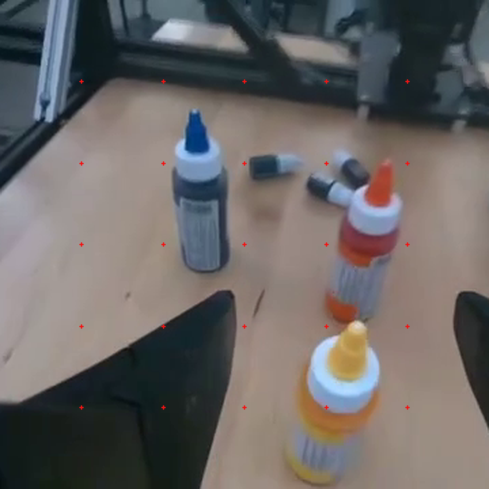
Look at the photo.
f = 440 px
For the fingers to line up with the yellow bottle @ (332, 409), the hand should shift 0.2cm to the left.
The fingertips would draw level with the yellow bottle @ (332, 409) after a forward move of 4.2cm.
